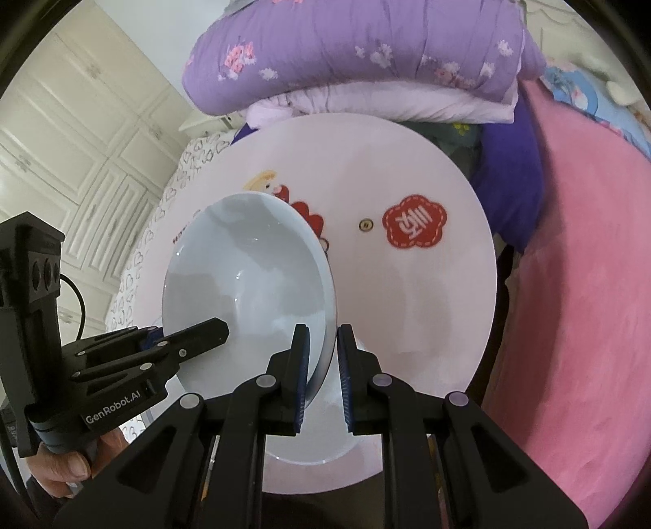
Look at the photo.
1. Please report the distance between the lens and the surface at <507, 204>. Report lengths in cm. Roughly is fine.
44 centimetres
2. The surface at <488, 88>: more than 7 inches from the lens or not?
yes
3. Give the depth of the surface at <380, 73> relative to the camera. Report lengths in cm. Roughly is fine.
42 centimetres
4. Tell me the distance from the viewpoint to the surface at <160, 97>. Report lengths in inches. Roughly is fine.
53 inches
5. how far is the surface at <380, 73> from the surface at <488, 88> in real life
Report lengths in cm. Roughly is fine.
24 centimetres
